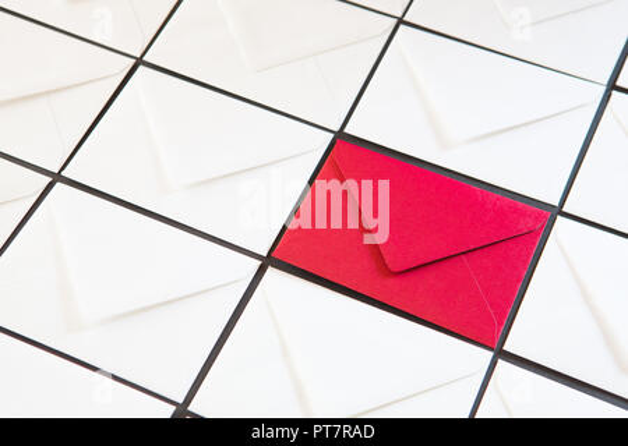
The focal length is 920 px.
- the white envelope near (337, 360) size along longest axis: 16.5 cm
- the red envelope flap near (431, 211) depth (from camera): 63.1 cm
- the red envelope near (424, 244) major axis length: 15.6 cm
- measured depth of the white envelope near (337, 360): 58.1 cm
- real length of the red envelope flap near (431, 211): 14.7 cm
